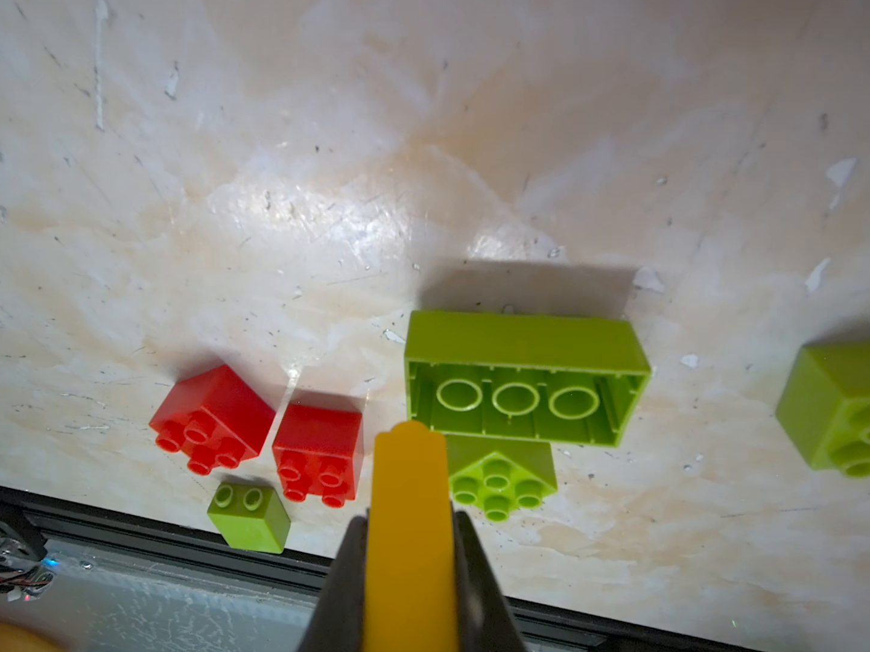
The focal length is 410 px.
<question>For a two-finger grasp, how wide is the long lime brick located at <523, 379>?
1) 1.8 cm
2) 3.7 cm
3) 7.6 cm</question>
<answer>2</answer>
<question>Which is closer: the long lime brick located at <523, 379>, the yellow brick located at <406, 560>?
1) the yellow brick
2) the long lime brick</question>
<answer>1</answer>
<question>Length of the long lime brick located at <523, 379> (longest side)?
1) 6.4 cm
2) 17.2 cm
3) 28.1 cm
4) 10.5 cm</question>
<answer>1</answer>
